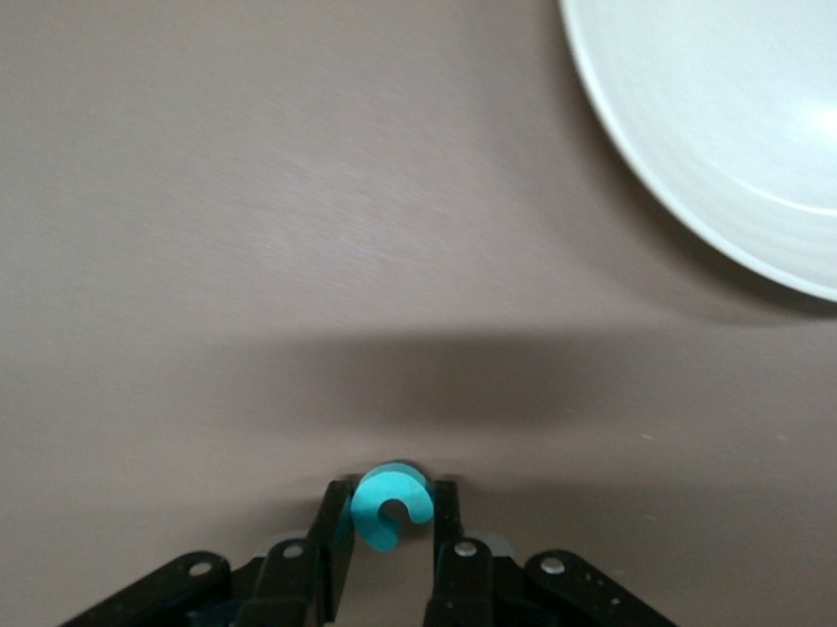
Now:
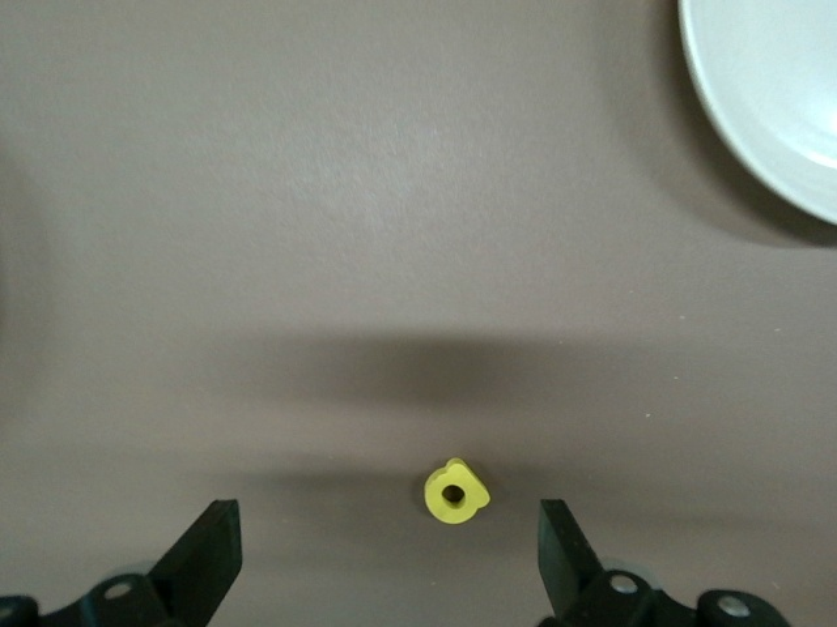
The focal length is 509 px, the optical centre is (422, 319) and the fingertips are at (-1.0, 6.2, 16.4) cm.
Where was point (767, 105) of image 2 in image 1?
[711, 136]
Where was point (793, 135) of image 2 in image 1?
[750, 174]
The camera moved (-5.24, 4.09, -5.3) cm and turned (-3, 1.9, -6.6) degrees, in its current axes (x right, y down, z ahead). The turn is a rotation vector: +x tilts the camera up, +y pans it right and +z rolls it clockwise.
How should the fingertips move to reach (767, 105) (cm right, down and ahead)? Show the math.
Same point in image 1: (711, 136)
Lens distortion: small
Corrected for the turn = (711, 136) rotated by (3, -1.9, 6.6) degrees = (715, 143)
Shift in x = 715 − 767 = -52 px
Pixels from centre = 715 − 422 = 293 px
Depth = (focal length × move right − pixels from centre × move ahead) ÷ shift = (509 × (-5.24) − 293 × (-5.3)) ÷ (-52) = (-2667.16 − (-1552.9)) ÷ (-52) = -1114.26 ÷ (-52) = 21.4 cm
Right of the camera ≈ 14.6 cm
Down from the camera ≈ -9.2 cm
From the fingertips = (right, down, depth) − fingertips = (14.6, -9.2, 21.4) − (-1.0, 6.2, 16.4) = (15.6, -15.4, 5.0) cm
Between the fingers? no
